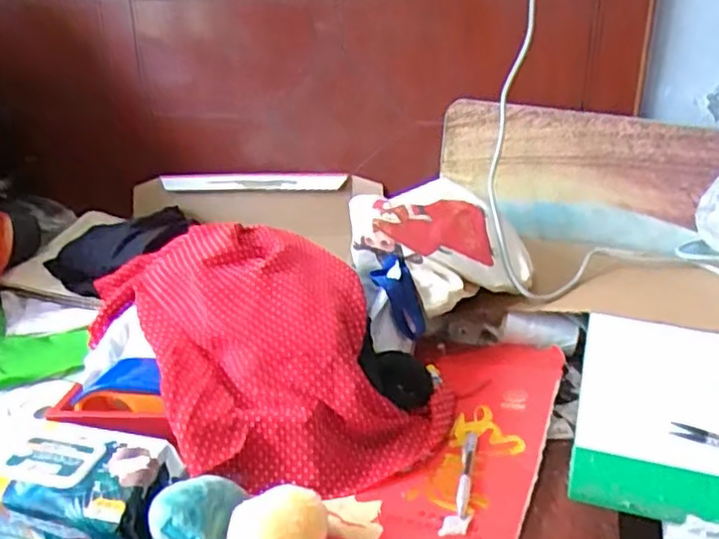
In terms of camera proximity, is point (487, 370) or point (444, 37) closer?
point (487, 370)

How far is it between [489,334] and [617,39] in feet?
1.611

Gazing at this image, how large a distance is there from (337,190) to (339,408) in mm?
580

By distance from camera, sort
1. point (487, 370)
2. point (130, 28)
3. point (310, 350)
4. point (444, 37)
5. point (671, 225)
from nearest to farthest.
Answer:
point (310, 350) → point (487, 370) → point (671, 225) → point (444, 37) → point (130, 28)

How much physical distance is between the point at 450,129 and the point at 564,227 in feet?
0.780

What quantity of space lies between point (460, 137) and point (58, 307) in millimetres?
698

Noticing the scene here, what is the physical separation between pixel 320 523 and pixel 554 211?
2.181 feet

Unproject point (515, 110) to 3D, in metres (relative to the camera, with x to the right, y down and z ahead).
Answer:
(0.233, -0.239, 0.991)

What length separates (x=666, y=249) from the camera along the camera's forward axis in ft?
3.177

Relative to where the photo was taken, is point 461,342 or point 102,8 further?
point 102,8

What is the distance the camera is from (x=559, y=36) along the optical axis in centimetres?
98.5

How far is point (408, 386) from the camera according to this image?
2.502ft

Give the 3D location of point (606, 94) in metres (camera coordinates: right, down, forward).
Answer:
(0.385, -0.273, 1.032)

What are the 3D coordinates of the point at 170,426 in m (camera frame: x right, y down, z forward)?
(-0.193, 0.161, 0.673)

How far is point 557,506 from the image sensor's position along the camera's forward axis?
0.643 m

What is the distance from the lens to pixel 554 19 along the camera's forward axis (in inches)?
38.19

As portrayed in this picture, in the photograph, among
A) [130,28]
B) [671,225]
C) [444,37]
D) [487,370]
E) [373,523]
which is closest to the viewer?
[373,523]

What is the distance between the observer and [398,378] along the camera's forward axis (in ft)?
2.498

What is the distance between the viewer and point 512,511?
0.620 metres

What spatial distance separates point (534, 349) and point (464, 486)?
10.72 inches

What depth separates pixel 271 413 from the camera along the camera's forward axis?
2.268 feet

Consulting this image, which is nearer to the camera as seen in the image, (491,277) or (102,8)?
(491,277)

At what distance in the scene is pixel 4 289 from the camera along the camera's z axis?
1.089 meters
